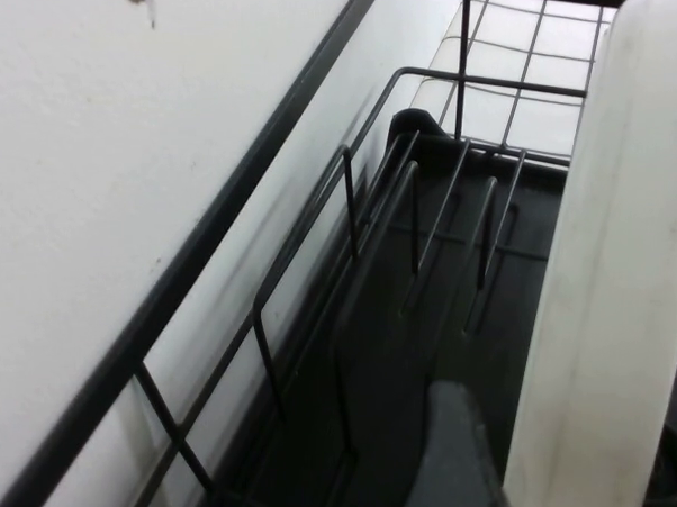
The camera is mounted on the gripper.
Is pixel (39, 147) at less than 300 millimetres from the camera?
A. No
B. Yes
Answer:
B
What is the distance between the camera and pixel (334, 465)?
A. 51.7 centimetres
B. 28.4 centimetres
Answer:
B
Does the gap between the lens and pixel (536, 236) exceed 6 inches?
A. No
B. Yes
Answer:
B
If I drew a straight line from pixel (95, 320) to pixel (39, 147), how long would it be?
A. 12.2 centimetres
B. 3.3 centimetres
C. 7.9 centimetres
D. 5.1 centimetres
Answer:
D
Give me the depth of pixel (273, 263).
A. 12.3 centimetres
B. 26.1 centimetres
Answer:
B
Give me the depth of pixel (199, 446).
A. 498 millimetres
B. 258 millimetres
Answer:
B
